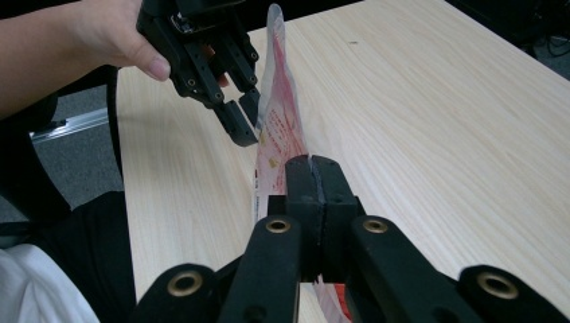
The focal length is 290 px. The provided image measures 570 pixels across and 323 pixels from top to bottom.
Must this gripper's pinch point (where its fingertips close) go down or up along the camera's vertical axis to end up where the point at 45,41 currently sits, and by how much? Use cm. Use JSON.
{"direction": "up", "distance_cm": 11.7}

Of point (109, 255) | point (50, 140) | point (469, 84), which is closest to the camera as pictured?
point (109, 255)

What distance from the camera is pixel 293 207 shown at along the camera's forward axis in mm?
80

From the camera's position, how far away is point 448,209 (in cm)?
30.4

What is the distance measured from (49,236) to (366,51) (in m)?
0.513

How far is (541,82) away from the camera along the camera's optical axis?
0.403 metres

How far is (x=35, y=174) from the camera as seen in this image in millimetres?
426

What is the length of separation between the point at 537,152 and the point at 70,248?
1.874ft

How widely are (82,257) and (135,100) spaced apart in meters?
0.219

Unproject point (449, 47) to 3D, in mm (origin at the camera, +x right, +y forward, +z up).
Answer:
(259, 455, 178)

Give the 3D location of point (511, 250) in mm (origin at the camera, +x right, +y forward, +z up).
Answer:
(217, 277, -86)

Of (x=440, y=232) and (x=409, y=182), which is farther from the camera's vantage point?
(x=409, y=182)

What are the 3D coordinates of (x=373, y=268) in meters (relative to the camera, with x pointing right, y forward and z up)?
(0.018, 0.061, -0.022)

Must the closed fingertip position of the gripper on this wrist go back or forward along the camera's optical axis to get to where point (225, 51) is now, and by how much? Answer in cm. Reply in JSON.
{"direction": "forward", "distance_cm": 13.0}

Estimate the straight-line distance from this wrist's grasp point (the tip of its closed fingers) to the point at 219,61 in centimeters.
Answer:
18.1

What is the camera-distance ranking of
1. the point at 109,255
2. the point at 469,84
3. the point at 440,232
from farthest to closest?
the point at 469,84
the point at 109,255
the point at 440,232

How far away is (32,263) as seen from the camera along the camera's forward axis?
326 millimetres

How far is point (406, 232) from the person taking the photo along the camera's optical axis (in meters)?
0.292

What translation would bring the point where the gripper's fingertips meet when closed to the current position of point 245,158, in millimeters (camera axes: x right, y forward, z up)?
(-56, 242, 10)

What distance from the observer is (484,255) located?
276mm

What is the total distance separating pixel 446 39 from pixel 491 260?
1.163 feet

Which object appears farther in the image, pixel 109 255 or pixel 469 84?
pixel 469 84

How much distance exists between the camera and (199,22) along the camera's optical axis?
219 millimetres

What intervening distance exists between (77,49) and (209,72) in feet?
0.473

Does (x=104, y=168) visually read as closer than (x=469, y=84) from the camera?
No

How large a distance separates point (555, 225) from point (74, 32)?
487 millimetres

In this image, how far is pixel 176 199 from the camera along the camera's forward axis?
12.84 inches
